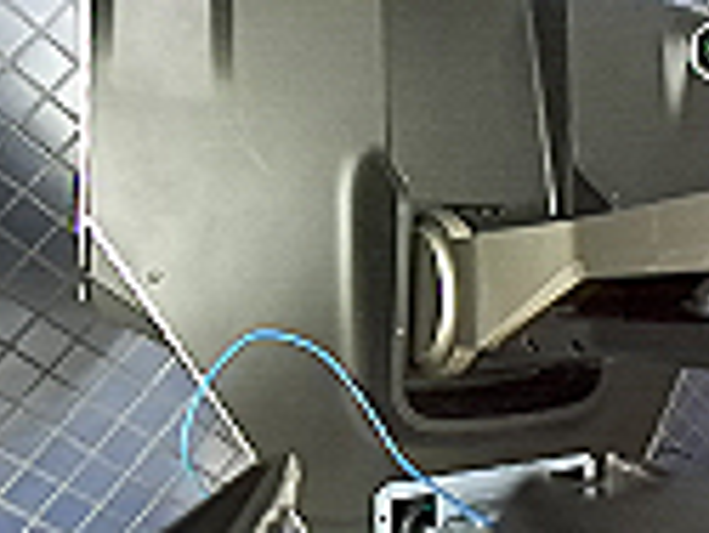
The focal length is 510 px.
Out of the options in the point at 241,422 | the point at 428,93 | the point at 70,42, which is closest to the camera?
the point at 241,422

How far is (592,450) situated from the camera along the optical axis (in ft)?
1.571

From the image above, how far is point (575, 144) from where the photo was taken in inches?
18.86

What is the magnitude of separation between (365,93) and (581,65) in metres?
0.224

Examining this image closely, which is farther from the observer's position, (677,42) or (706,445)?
(706,445)

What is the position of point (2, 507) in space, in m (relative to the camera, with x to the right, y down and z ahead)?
(-0.431, 0.296, 0.619)

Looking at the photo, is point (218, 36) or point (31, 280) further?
point (31, 280)

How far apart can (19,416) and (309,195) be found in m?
0.494

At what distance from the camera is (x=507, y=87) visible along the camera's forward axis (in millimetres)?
500

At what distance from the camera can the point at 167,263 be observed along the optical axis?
36.4 centimetres

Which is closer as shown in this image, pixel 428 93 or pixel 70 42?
pixel 428 93

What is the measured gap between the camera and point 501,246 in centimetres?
29.5

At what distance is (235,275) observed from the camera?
378mm

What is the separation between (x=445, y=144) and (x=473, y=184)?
4.5 cm

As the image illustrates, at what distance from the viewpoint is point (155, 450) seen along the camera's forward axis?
669 mm

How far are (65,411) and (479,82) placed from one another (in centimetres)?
61.6

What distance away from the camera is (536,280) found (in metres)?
0.271

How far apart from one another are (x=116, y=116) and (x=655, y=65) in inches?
19.96

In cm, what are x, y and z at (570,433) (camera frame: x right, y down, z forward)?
(20.2, 15.7, 46.8)

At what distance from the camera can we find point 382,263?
0.387 m

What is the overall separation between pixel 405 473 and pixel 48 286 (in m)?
0.485

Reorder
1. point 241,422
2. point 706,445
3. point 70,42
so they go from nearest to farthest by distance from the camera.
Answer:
point 241,422 < point 70,42 < point 706,445

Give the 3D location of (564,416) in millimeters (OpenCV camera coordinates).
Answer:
(182, 130, 433)
